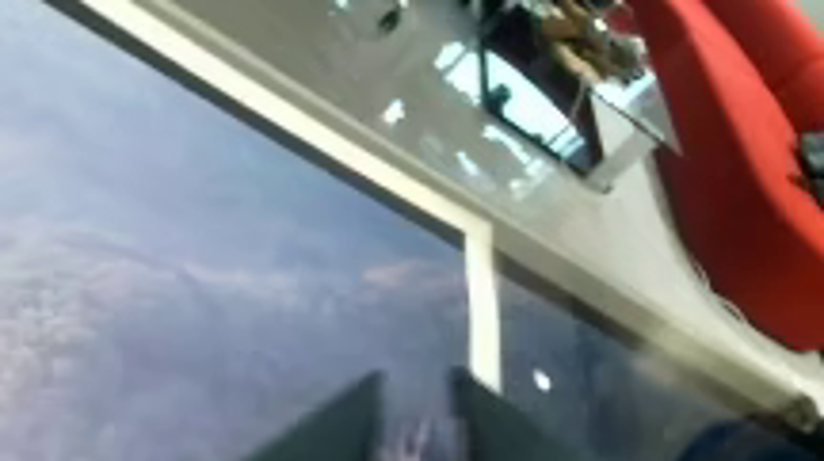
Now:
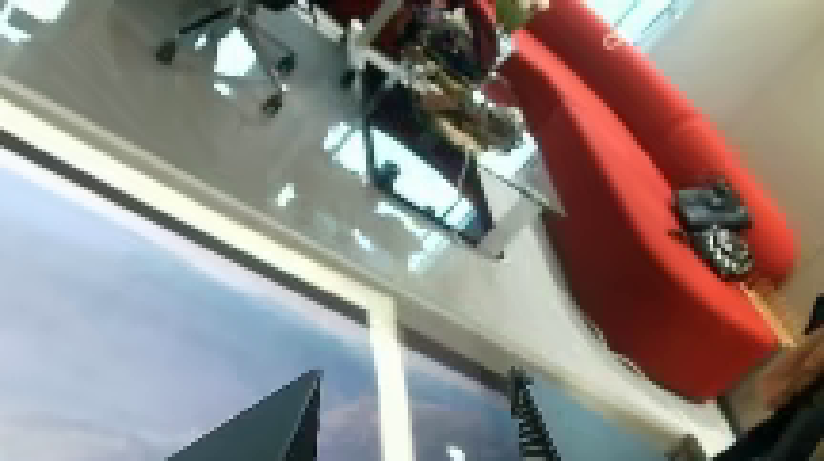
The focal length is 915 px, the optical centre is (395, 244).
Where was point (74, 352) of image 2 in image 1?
[178, 273]
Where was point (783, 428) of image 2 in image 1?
out of view
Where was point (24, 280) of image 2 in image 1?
[131, 194]
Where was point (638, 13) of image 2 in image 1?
out of view
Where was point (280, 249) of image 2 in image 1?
[392, 176]
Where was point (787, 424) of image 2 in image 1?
out of view
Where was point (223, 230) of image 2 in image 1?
[334, 152]
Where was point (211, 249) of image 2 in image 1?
[322, 172]
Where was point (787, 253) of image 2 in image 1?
out of view
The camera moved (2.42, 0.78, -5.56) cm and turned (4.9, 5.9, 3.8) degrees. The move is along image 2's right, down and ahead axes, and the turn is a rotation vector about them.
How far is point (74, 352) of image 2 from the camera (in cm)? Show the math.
Match in image 1: (178, 273)
Lens distortion: small
Corrected for the turn = (178, 273) rotated by (-4.9, -5.9, -3.8) degrees = (79, 372)
Shift in y = 372 - 352 = 20 px
Pixels from centre = 372 - 244 = 128 px
Depth = (focal length * move down - pixels from centre * move ahead) / shift = (915 * 0.78 - 128 * (-5.56)) / 20 = (713.7 - (-711.68)) / 20 = 1425.38 / 20 = 71.3 cm
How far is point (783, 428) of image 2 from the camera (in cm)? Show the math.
Match in image 1: out of view, so can't triangulate
Depth by eye ~ 133.8 cm
